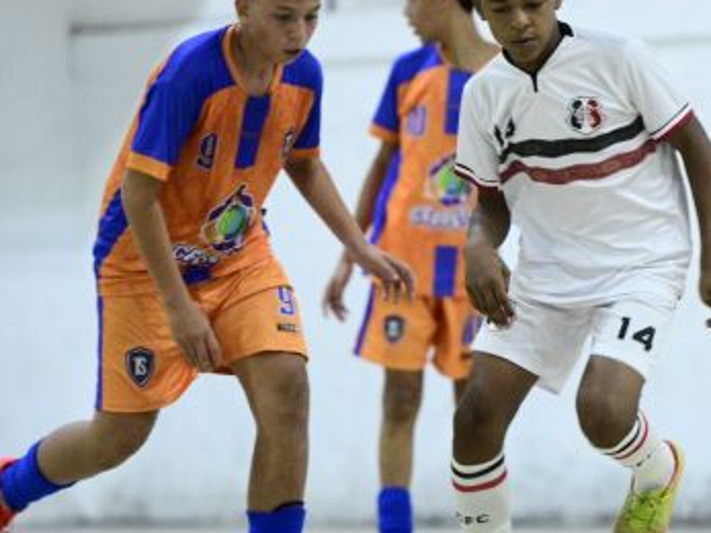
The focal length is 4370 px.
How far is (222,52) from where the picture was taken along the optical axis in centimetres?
1184

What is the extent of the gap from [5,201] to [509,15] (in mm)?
14866

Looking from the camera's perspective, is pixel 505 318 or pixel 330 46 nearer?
pixel 505 318

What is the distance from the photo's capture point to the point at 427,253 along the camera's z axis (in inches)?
630

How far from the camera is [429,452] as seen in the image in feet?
80.3

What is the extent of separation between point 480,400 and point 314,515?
13.8 meters

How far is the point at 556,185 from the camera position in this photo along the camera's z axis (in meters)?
11.7

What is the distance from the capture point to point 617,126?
38.2 ft

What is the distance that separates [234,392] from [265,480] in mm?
14105

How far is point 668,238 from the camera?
11.8m

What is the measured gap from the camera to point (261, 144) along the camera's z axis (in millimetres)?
12165

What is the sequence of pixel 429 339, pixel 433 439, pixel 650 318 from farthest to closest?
pixel 433 439
pixel 429 339
pixel 650 318

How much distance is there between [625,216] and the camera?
38.3ft

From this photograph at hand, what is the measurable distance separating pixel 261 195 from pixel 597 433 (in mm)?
1569

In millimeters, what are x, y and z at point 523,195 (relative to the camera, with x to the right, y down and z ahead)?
(458, -193, 11917)

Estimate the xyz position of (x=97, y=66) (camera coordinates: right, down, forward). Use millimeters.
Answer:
(-1556, -1204, 26415)

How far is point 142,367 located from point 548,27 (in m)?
1.79

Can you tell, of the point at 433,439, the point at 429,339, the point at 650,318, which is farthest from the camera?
the point at 433,439

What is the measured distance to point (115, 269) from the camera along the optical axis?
12.6 m

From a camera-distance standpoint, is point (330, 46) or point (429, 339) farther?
point (330, 46)

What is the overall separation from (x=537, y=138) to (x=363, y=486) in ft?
44.1

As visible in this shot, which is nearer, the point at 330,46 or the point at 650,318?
the point at 650,318

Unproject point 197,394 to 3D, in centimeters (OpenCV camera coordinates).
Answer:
(-94, 76, 2603)
